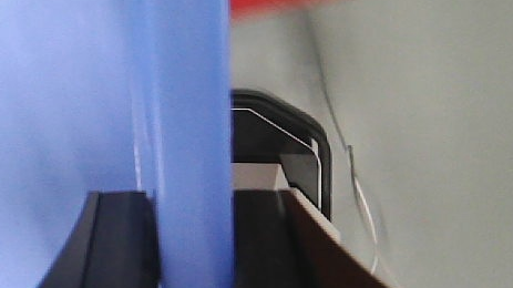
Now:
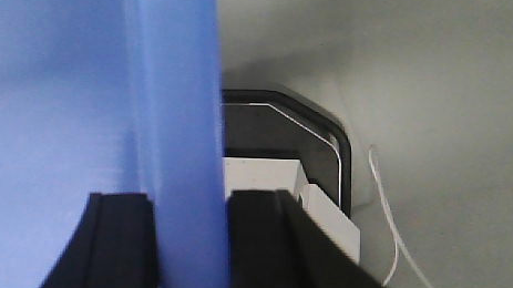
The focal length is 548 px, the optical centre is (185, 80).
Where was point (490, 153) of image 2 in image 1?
[465, 157]
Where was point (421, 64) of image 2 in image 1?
[402, 68]
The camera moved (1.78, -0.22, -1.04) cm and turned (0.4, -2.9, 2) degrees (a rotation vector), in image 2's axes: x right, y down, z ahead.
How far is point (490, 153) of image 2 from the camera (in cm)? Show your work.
Match in image 1: (465, 157)
Lens distortion: small
Corrected for the turn = (465, 157) rotated by (-0.4, 2.9, -2) degrees = (504, 153)
Disparity in x = 504 - 490 = 14 px
Pixels from centre = 504 - 185 = 319 px
Depth = (focal length * move right - pixels from centre * move ahead) / disparity = (548 * 1.78 - 319 * (-1.04)) / 14 = (975.44 - (-331.76)) / 14 = 1307.2 / 14 = 93.4 cm
